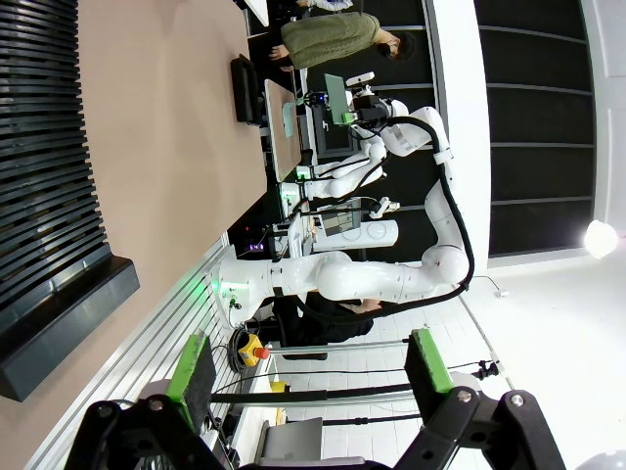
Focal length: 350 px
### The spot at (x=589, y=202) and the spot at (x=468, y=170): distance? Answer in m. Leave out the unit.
2.49

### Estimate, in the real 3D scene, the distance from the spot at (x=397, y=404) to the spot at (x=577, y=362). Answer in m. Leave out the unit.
1.99

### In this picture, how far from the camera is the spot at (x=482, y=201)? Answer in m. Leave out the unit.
4.65

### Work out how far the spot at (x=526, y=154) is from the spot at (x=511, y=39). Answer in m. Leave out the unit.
1.71

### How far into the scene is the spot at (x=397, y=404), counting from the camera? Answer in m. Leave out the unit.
3.01

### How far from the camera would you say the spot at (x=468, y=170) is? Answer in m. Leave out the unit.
4.53

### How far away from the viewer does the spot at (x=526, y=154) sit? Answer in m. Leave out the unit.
4.48

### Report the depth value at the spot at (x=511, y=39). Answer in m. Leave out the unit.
3.91

